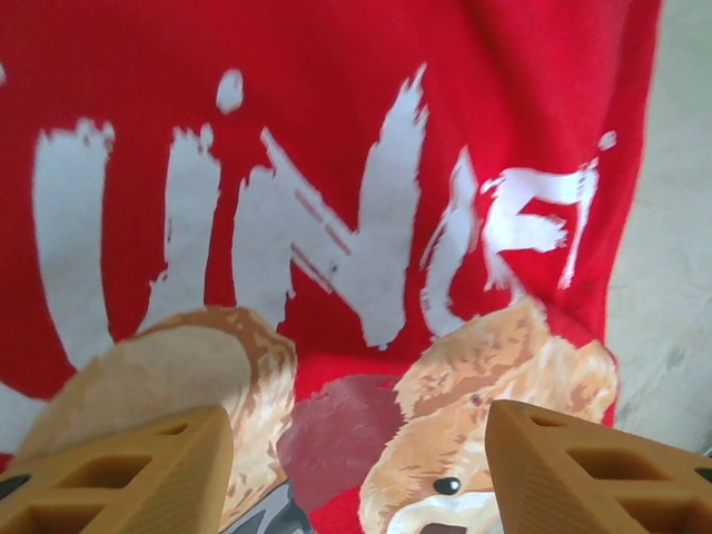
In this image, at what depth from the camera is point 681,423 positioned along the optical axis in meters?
0.310

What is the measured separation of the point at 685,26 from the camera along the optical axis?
190 millimetres

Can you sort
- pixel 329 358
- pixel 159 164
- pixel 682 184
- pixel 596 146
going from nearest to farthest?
1. pixel 159 164
2. pixel 329 358
3. pixel 596 146
4. pixel 682 184

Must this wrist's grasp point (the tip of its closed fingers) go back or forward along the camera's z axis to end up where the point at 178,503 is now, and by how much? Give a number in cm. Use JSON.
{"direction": "back", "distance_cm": 2.5}

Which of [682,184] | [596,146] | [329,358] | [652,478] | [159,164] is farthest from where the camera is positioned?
[682,184]

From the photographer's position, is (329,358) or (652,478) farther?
(329,358)

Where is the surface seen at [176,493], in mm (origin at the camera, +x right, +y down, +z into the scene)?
(-28, 36, 68)

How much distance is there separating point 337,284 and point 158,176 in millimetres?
47

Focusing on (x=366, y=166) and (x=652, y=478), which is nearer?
(x=652, y=478)

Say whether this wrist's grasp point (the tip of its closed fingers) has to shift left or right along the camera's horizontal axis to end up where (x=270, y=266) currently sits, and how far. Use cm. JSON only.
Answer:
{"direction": "left", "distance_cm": 2.0}

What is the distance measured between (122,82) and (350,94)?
4.5 cm

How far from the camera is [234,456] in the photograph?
0.322 feet

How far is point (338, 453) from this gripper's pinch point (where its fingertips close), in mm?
32

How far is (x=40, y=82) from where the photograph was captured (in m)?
0.072

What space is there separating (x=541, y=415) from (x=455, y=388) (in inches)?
1.76

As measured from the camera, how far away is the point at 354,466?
12.4 centimetres

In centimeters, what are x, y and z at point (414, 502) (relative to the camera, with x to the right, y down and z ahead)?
(2.0, 7.4, 13.4)

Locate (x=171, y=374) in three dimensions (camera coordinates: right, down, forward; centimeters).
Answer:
(-3.7, 2.3, 9.0)

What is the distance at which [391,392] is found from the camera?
12.1 cm

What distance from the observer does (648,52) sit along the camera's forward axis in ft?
0.526

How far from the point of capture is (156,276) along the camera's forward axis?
3.52 inches

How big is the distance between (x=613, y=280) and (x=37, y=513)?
231mm

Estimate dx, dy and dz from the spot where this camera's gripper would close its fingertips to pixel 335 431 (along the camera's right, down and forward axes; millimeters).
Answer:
(-5, 11, 22)

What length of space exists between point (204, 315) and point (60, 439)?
0.034 metres

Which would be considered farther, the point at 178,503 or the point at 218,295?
the point at 218,295

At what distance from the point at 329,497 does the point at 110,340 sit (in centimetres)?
7.7

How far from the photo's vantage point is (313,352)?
0.109m
